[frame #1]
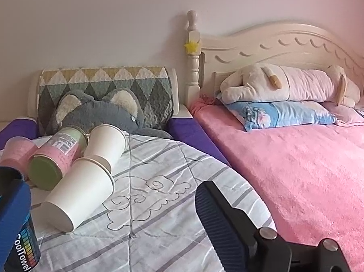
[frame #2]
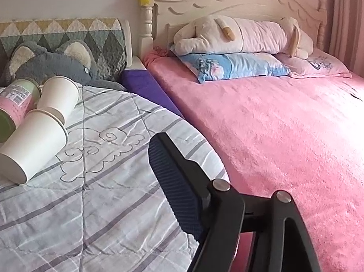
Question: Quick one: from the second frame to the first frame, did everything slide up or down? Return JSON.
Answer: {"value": "down"}

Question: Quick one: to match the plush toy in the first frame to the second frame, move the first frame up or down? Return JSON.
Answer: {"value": "up"}

